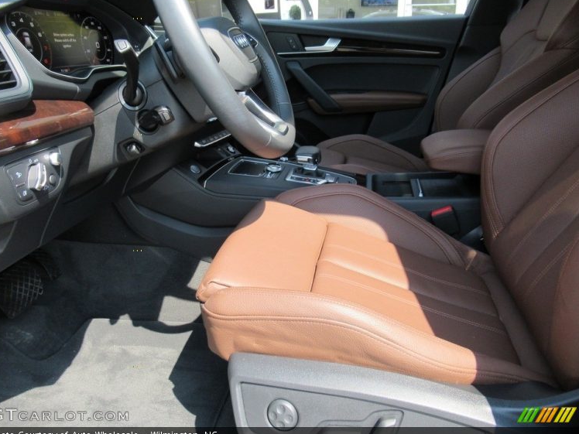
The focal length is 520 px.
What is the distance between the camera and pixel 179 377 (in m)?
1.48

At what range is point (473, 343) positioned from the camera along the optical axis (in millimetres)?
993

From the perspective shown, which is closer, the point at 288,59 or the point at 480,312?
the point at 480,312

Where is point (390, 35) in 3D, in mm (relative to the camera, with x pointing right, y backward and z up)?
(502, -2595, 900)

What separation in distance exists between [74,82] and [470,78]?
1.64 meters

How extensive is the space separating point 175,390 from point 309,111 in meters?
1.70

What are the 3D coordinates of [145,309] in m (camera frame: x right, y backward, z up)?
(-0.46, -1.66, -0.29)

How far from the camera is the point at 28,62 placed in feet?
3.16

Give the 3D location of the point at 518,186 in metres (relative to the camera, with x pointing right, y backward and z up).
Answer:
(0.52, -1.20, 0.07)

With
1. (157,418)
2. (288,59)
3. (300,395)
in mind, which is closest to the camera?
(300,395)

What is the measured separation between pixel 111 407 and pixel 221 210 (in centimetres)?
62

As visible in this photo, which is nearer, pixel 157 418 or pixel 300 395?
pixel 300 395

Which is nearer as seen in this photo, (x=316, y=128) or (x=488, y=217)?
(x=488, y=217)

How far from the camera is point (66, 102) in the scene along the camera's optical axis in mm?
1064

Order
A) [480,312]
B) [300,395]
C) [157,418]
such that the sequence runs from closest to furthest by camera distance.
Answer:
1. [300,395]
2. [480,312]
3. [157,418]

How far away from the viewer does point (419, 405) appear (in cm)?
81

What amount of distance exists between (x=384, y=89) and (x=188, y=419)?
6.28 feet

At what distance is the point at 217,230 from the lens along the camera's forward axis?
1639mm

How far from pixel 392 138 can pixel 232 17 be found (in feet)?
4.69

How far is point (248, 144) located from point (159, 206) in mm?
659

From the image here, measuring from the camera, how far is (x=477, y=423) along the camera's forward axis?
0.81 meters

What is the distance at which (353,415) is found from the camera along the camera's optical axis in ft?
2.78

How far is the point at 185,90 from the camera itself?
120cm
